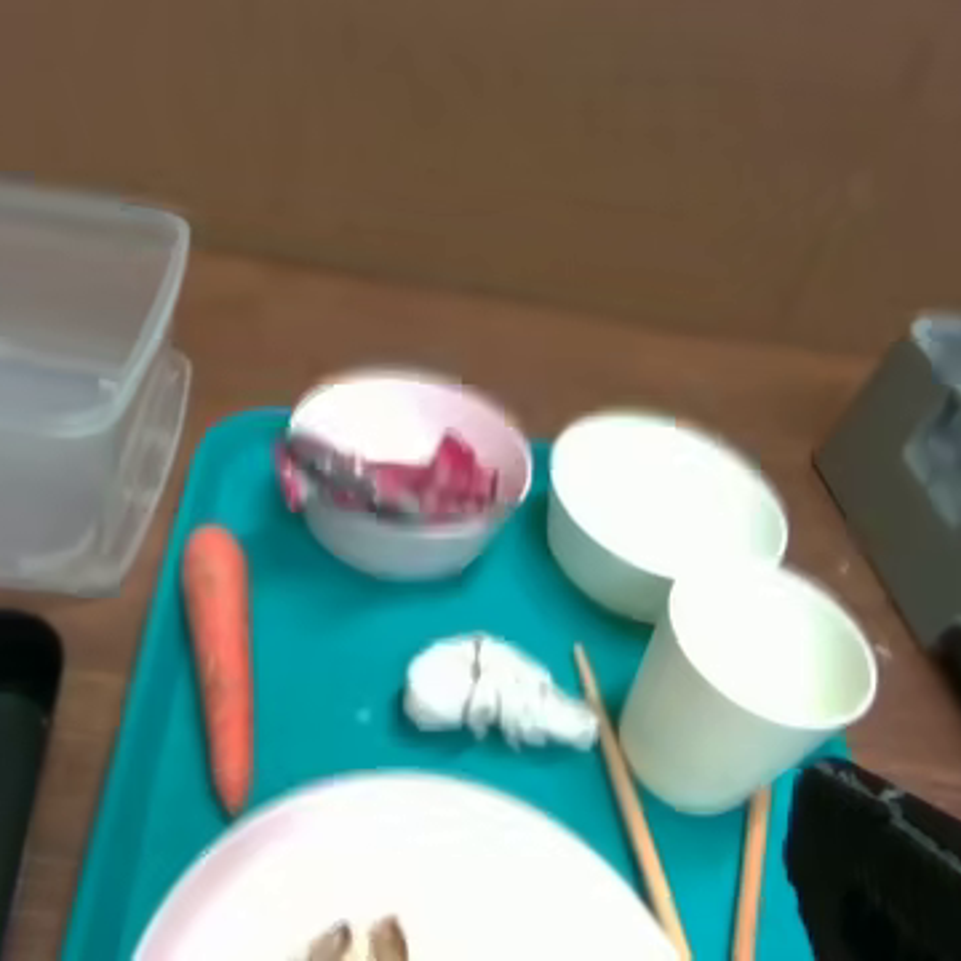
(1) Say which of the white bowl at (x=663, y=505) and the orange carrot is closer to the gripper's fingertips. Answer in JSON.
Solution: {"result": "orange carrot"}
